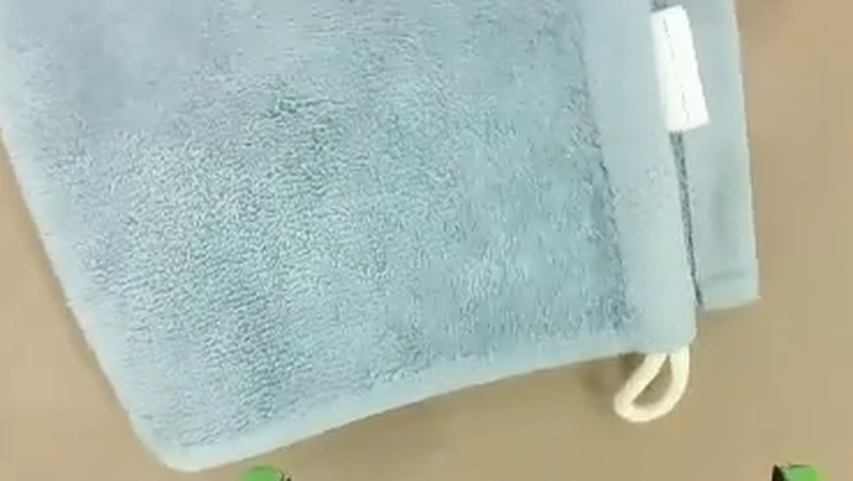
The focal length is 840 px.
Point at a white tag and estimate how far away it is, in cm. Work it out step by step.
Pixel: (685, 107)
Opposite edges: (666, 9), (688, 130)
Size in pixels = √((688 − 666)² + (130 − 9)²) = 123 px
True size ≈ 3.2 cm
Depth = focal length × true size / size in pixels = 840 × 3.2 / 123 = 21.9 cm
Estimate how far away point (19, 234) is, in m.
0.20
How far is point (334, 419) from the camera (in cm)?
23.2
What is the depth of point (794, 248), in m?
0.23
